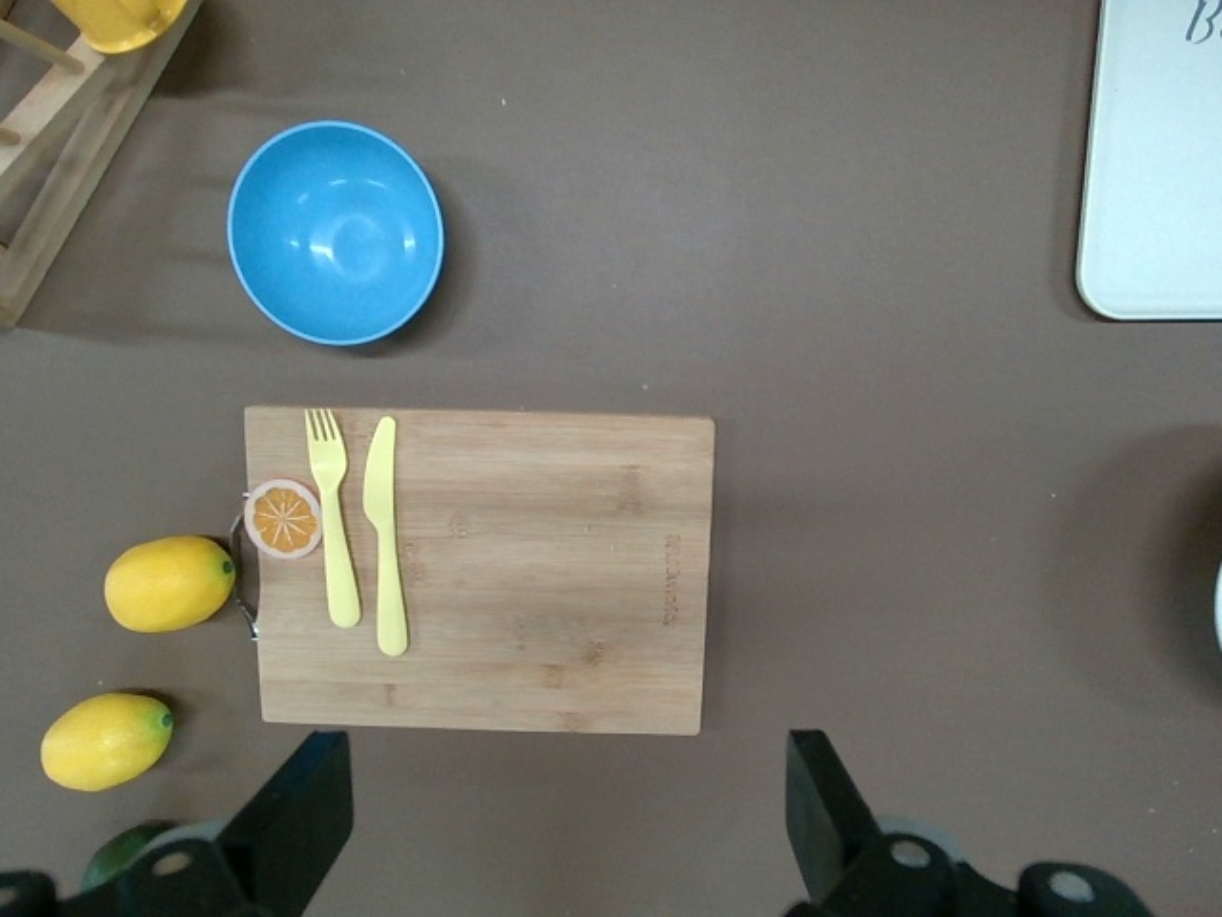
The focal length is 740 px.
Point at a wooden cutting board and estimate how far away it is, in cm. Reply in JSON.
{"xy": [554, 530], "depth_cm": 53.4}
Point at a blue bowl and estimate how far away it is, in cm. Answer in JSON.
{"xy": [337, 239], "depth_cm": 50.3}
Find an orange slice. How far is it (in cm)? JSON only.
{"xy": [281, 514], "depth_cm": 52.9}
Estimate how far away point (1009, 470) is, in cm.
53.7
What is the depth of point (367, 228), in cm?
50.2
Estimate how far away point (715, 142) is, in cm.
50.3
